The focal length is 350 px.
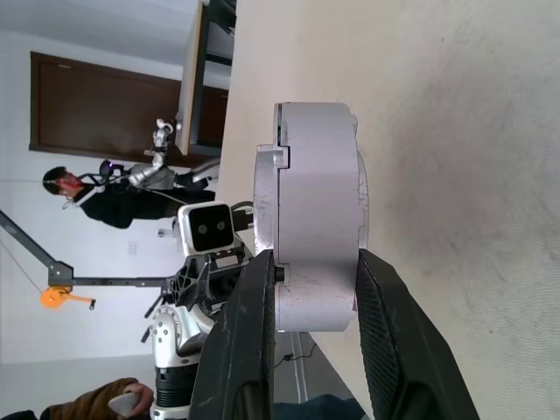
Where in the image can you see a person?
(113, 197)

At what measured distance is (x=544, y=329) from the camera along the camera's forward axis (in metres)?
0.117

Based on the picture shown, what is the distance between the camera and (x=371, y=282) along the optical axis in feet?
0.267

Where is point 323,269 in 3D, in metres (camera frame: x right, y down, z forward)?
(0.013, 0.017, 0.093)

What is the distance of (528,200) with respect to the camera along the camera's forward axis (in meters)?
0.126

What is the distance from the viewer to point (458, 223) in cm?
15.3

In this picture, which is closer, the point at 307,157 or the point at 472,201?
the point at 307,157

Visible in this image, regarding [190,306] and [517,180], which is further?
[190,306]

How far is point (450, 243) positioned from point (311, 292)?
0.093 m

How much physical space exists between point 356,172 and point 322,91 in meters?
0.215

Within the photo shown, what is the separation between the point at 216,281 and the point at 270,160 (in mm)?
188

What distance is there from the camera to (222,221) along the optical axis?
28.5 centimetres

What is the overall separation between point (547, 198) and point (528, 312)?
0.041 metres

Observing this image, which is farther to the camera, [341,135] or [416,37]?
[416,37]

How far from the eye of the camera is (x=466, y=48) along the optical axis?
0.158 meters

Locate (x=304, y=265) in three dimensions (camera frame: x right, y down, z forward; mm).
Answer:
(8, 16, 94)

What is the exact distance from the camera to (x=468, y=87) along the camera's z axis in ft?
0.511

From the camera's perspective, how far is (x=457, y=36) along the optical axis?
16.4 cm
